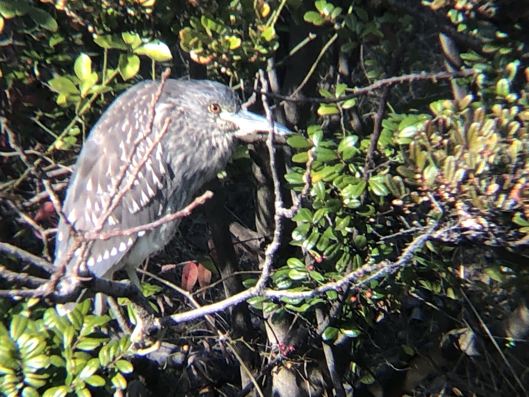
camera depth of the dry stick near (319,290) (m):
1.25
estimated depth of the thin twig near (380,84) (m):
1.39
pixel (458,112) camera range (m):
1.41
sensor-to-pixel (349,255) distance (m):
1.55
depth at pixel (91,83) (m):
1.48
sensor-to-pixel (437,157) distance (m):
1.36
